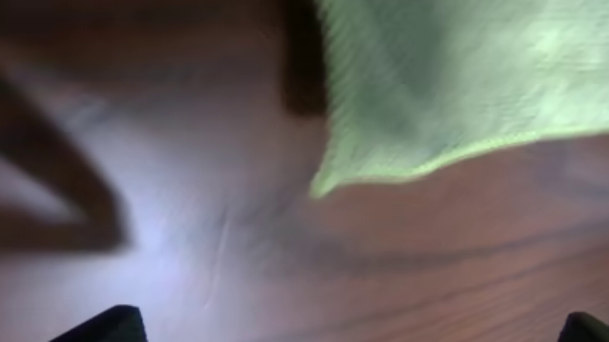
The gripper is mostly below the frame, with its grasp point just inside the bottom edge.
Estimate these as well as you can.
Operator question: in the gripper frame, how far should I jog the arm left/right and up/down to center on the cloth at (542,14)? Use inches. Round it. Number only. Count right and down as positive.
[2, -2]
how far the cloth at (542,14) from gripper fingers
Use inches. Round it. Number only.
4
